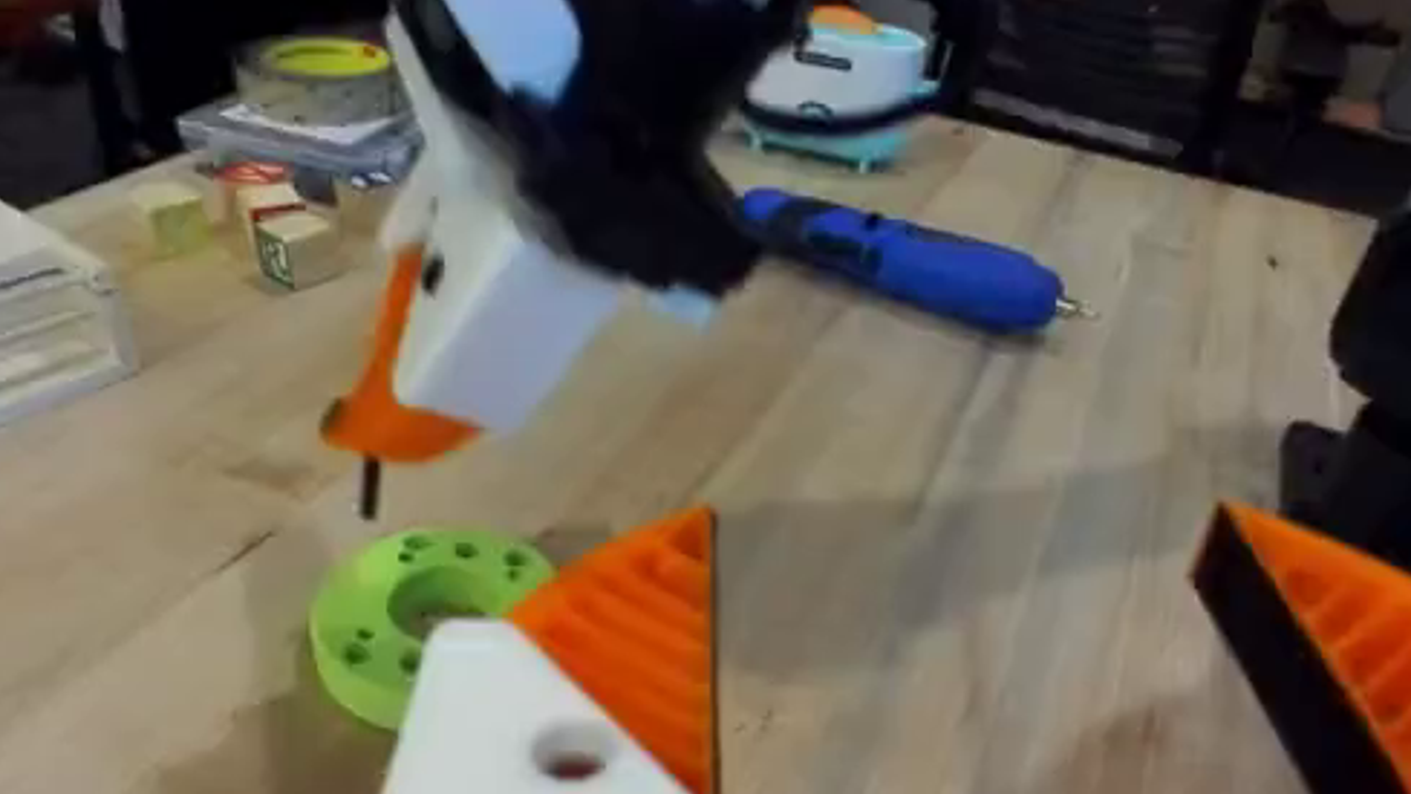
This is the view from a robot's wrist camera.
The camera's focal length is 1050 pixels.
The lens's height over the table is 28cm.
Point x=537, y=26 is 23cm above the table.
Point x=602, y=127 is 21cm above the table.
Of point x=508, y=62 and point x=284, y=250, point x=508, y=62 is higher.
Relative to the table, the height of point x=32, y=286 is 4cm.
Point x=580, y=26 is 22cm above the table.
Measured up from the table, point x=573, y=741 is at 20cm.
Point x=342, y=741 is 0cm above the table.
